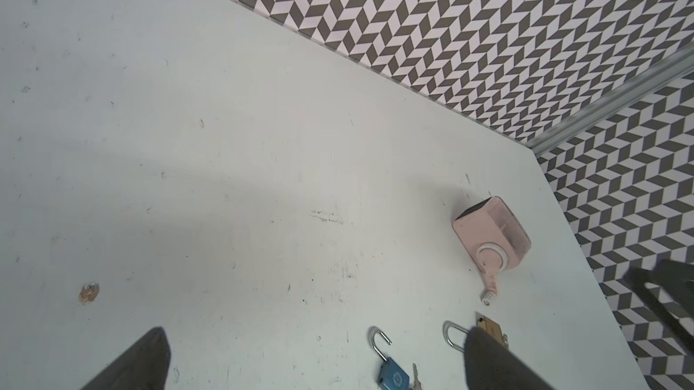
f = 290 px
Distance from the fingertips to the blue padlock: 0.216 m.
